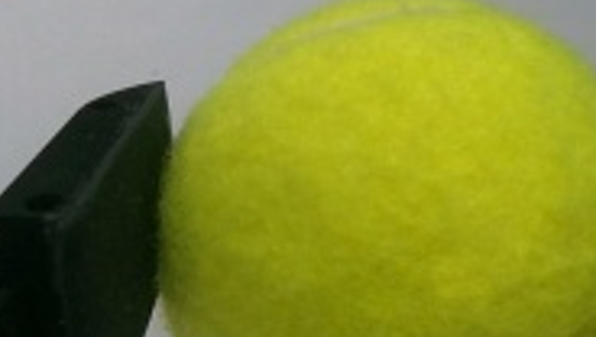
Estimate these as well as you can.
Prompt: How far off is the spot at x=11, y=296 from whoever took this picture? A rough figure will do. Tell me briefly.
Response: The depth of the spot at x=11, y=296 is 3 inches.

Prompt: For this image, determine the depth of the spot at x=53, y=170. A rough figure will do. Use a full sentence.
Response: Looking through the camera, the spot at x=53, y=170 is about 3 inches away.

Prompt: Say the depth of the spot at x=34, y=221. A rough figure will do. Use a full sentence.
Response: The camera's distance to the spot at x=34, y=221 comes out to 3 inches.

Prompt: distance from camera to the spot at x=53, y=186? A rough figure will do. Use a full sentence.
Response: Seen from the camera, the spot at x=53, y=186 lies at a depth of 3 inches.

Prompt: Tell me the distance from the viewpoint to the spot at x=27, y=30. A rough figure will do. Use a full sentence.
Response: The camera's distance to the spot at x=27, y=30 comes out to 13 inches.

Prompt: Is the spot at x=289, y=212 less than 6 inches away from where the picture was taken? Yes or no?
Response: yes

